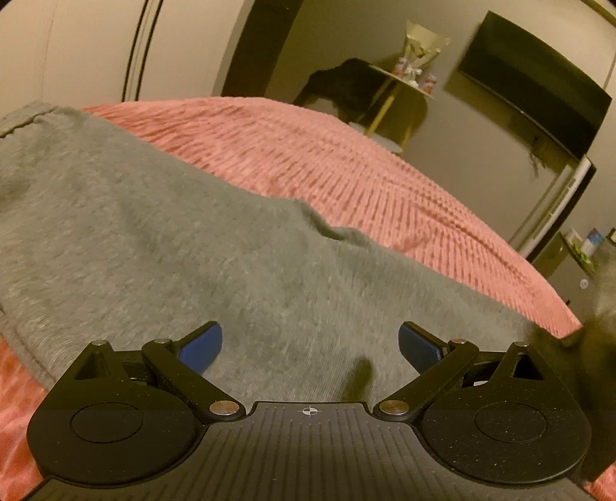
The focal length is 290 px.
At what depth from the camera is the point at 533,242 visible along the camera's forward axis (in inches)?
50.58

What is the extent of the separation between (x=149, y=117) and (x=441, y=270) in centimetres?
44.1

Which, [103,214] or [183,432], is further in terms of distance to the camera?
[103,214]

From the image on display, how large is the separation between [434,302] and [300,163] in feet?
0.797

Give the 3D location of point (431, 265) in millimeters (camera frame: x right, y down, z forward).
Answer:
(146, 9, 323)

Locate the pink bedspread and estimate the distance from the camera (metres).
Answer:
[347,169], 0.421 metres

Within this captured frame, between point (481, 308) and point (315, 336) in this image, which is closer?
point (315, 336)

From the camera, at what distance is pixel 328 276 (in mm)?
214

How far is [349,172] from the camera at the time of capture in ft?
1.363

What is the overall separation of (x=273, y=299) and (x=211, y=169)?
0.181 m

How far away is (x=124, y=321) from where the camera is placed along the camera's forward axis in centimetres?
12.9

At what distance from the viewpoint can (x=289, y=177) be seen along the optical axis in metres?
0.335

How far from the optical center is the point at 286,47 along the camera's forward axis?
78.18 inches

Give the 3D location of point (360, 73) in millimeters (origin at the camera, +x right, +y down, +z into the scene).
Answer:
(340, -1196, 1591)

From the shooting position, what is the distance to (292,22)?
1.846 m

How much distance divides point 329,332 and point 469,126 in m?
1.901

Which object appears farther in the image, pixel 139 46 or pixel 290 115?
pixel 139 46

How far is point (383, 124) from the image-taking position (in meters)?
1.764

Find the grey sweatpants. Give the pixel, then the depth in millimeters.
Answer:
(162, 246), 172 millimeters
